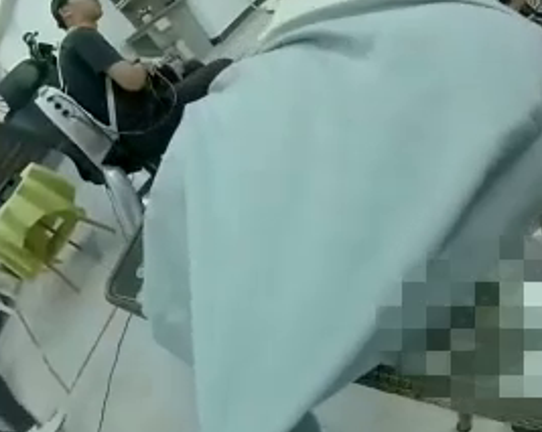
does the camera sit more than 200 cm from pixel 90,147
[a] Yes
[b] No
b
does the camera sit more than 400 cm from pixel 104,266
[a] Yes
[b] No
b
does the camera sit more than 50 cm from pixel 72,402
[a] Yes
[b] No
a
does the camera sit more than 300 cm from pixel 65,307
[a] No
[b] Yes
a
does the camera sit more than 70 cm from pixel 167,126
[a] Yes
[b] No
a
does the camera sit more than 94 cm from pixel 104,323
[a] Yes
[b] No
a
